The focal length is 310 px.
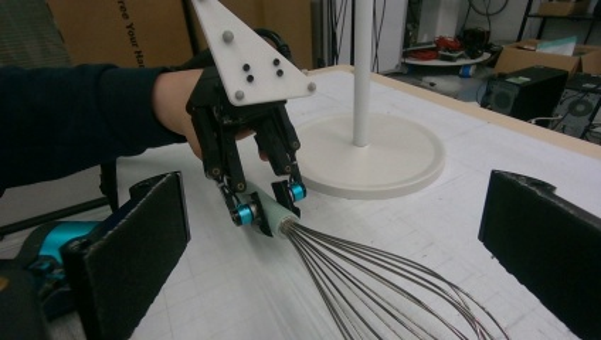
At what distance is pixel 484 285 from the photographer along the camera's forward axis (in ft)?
0.743

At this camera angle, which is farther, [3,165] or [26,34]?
[26,34]

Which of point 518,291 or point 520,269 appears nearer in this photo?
point 520,269

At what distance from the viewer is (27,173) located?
0.310m

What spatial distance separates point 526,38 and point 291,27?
2254mm

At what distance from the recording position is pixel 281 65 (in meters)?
0.200

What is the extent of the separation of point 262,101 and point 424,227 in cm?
18.9

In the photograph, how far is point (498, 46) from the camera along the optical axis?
2664mm

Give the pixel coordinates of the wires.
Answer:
(369, 276)

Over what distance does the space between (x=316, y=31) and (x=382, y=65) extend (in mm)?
744

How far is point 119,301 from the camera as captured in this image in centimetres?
6.1

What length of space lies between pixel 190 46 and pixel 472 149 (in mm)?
1877

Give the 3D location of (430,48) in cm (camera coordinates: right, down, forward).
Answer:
(111.9, -104.1, 264.6)

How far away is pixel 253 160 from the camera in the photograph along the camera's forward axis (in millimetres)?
407

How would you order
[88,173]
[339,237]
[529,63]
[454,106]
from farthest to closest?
1. [529,63]
2. [88,173]
3. [454,106]
4. [339,237]

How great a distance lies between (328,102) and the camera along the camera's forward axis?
565mm

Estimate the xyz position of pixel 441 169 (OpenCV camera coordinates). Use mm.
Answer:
(160, 0, 350)

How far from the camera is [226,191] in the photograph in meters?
0.244
